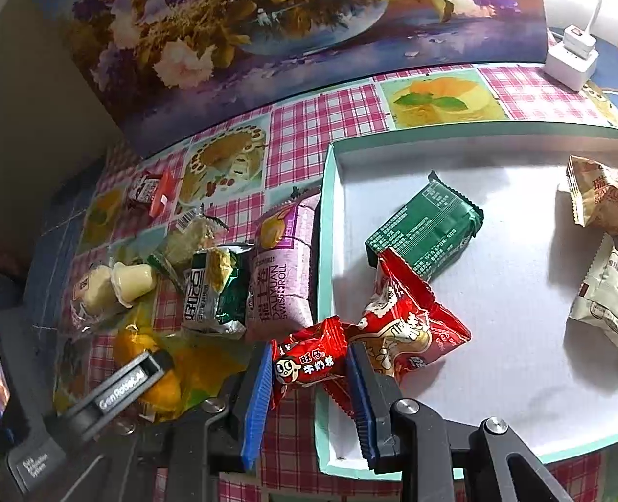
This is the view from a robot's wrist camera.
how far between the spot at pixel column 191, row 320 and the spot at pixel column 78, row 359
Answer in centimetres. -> Roughly 24 centimetres in a straight line.
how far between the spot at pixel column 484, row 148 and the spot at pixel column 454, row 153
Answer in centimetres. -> Roughly 3 centimetres in a straight line.
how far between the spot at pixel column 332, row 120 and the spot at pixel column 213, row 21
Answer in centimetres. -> Roughly 18 centimetres in a straight line.
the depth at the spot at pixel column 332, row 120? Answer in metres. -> Roughly 0.28 metres from the viewpoint.
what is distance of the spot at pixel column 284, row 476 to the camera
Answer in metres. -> 0.16 metres from the camera.
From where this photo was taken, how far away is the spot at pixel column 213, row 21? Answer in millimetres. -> I'd estimate 252 millimetres.
